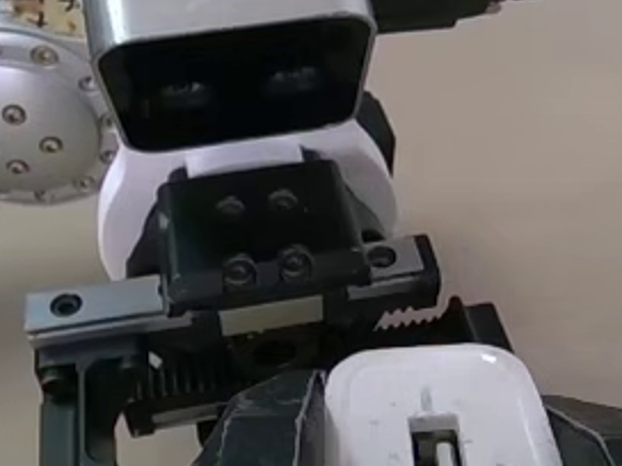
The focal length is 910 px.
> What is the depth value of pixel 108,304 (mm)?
Depth: 166 millimetres.
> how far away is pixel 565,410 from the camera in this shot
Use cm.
Roughly 8.9 centimetres from the viewpoint.
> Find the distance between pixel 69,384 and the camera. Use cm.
16.1 centimetres from the camera.
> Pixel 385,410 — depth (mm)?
It's about 87 millimetres away.
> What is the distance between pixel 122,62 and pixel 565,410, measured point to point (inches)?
Around 3.2 inches.
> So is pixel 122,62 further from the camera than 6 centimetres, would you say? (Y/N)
Y.
